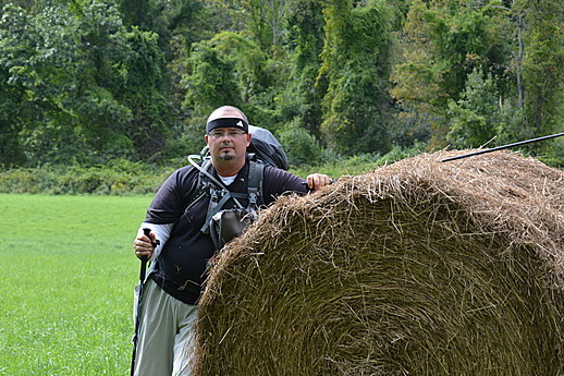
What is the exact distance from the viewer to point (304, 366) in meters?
4.93

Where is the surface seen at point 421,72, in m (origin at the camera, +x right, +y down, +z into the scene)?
(6.29, -5.19, 41.48)

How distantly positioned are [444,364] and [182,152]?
147 feet

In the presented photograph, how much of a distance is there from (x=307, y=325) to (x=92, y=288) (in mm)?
9974

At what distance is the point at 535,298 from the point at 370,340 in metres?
0.88

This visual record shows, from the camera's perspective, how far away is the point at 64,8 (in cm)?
4846

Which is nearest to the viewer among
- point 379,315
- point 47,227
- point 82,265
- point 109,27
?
point 379,315

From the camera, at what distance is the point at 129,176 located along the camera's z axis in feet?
143

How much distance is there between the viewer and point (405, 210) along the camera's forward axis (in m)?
4.54

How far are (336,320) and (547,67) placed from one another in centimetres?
3692

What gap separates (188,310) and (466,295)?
1.65 metres

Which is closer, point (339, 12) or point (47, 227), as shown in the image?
point (47, 227)

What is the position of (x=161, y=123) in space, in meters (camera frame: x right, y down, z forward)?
(-6.60, -3.53, 50.34)

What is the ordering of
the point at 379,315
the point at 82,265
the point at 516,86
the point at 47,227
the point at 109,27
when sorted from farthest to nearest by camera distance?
the point at 109,27 → the point at 516,86 → the point at 47,227 → the point at 82,265 → the point at 379,315

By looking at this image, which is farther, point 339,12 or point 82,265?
point 339,12

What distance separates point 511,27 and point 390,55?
6.73m

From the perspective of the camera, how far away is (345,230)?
184 inches

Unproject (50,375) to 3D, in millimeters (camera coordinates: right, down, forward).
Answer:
(-1915, 1550, 7559)

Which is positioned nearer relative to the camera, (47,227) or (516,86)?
(47,227)

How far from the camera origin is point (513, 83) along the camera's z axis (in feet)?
135

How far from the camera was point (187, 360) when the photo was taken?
5.18m

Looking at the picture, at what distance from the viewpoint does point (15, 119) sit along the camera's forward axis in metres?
47.8

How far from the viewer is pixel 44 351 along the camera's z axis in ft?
28.6
